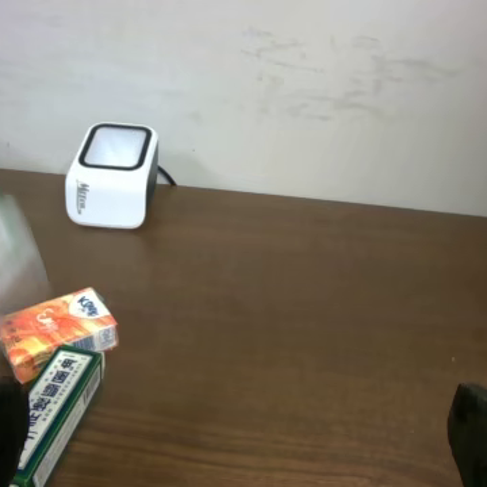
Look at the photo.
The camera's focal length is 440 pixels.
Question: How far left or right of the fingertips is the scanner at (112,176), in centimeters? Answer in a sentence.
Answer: The side-to-side move that centers the gripper on the scanner at (112,176) is 13.9 cm to the left.

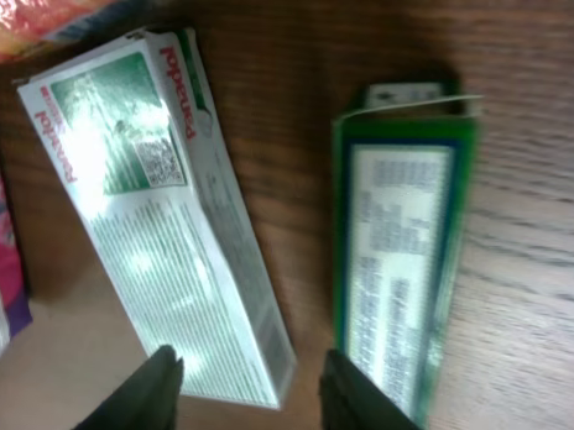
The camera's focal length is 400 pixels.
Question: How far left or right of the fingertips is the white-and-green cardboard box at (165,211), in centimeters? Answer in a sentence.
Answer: The side-to-side move that centers the gripper on the white-and-green cardboard box at (165,211) is 2.3 cm to the left.

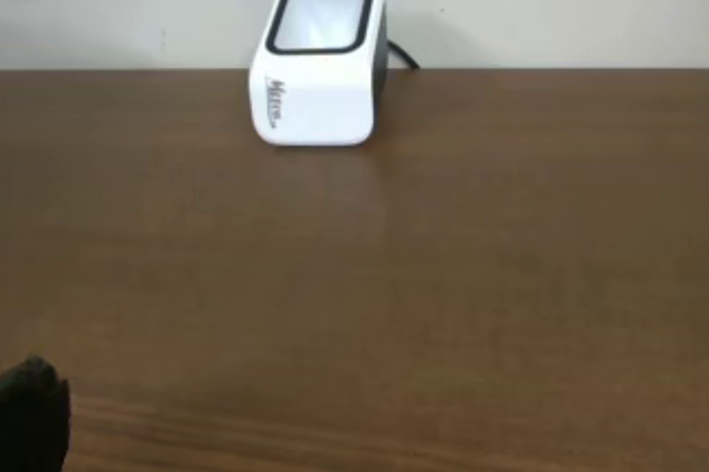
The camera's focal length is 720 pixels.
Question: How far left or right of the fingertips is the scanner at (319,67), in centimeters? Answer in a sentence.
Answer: The side-to-side move that centers the gripper on the scanner at (319,67) is 6.4 cm to the left.

